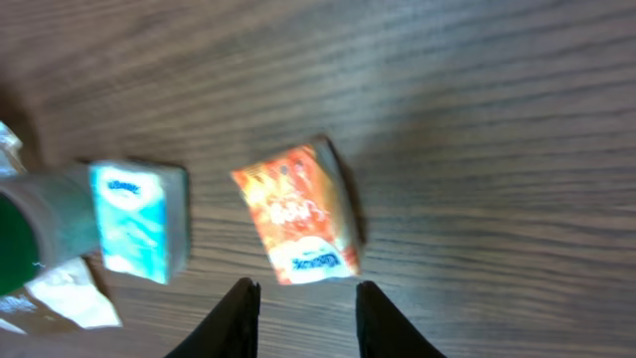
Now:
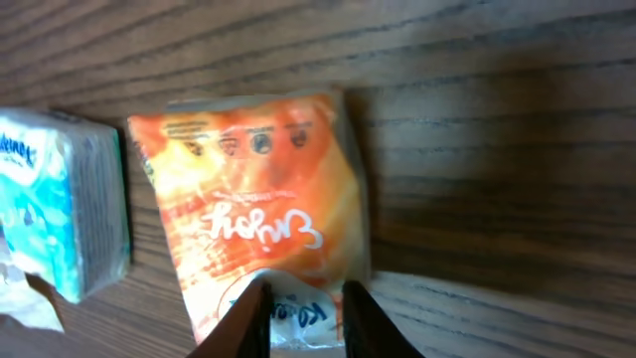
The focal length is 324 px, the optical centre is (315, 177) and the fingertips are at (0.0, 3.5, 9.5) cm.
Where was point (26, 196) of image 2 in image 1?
[129, 217]
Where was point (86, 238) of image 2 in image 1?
[171, 239]
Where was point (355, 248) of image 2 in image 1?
[340, 217]
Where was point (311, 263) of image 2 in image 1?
[322, 228]
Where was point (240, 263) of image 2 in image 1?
[290, 234]
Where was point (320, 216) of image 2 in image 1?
[318, 201]
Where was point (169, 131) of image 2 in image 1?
[247, 173]
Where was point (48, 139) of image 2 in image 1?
[150, 179]
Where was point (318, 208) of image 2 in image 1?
[317, 197]
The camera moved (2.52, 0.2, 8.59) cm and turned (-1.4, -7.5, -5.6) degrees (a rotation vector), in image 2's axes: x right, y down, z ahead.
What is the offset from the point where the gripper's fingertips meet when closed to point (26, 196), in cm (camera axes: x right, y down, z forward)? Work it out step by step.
Same point in image 1: (129, 217)
Lens distortion: small
Corrected for the turn = (129, 217) rotated by (1.4, 7.5, 5.6) degrees = (180, 192)
Shift in x = 180 - 26 = 154 px
Pixels from centre = 180 - 315 = -135 px
Depth = (focal length * move right - pixels from centre * move ahead) / shift = (324 * 2.52 - (-135) * 8.59) / 154 = (816.48 - (-1159.65)) / 154 = 1976.13 / 154 = 12.8 cm
Right of the camera: about -11.6 cm
Down from the camera: about 0.8 cm
From the fingertips = (right, down, depth) - fingertips = (-11.6, 0.8, 12.8) - (0.0, 3.5, 9.5) = (-11.6, -2.7, 3.3) cm
Would the fingertips close on that exact spot? no
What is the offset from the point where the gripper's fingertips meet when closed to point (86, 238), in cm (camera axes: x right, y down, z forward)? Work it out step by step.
Same point in image 1: (171, 239)
Lens distortion: small
Corrected for the turn = (171, 239) rotated by (1.4, 7.5, 5.6) degrees = (215, 216)
Shift in x = 215 - 86 = 129 px
Pixels from centre = 215 - 315 = -100 px
Depth = (focal length * move right - pixels from centre * move ahead) / shift = (324 * 2.52 - (-100) * 8.59) / 129 = (816.48 - (-859)) / 129 = 1675.48 / 129 = 13.0 cm
Right of the camera = (x - centre x) * depth / focal length = (86 - 315) * 13.0 / 324 = -9.2 cm
Down from the camera = (y - centre y) * depth / focal length = (238 - 177) * 13.0 / 324 = 2.4 cm
From the fingertips = (right, down, depth) - fingertips = (-9.2, 2.4, 13.0) - (0.0, 3.5, 9.5) = (-9.2, -1.1, 3.5) cm
Would the fingertips close on that exact spot? no
